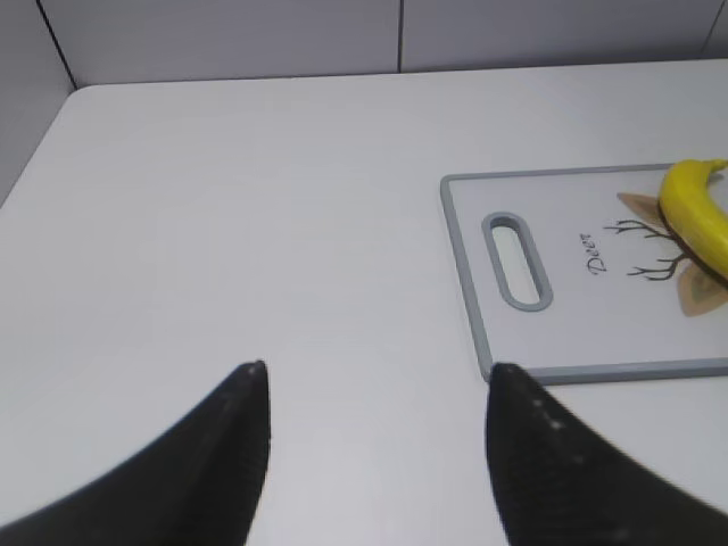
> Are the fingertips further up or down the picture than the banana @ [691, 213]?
Down
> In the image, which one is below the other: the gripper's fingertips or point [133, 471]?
Point [133, 471]
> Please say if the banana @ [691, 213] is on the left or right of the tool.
Right
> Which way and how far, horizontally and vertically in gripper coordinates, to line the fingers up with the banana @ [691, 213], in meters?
0.255 meters right / 0.054 meters down
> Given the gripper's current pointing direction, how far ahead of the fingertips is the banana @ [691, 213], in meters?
0.335 meters
